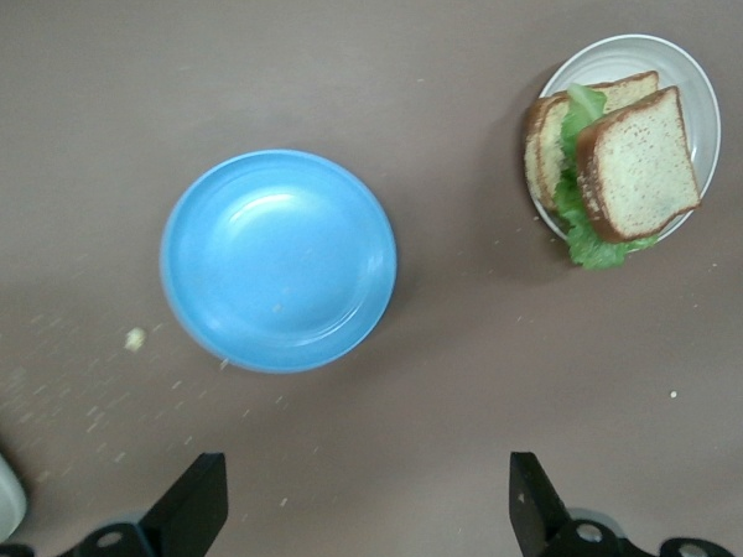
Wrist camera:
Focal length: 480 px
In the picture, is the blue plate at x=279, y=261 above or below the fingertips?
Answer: Above.
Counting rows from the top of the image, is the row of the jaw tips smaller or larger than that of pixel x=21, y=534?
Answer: Smaller.
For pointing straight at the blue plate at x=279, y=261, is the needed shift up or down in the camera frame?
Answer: Up.
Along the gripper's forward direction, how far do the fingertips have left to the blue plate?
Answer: Roughly 27.7 cm.
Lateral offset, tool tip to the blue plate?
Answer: Left: 10.0 cm.
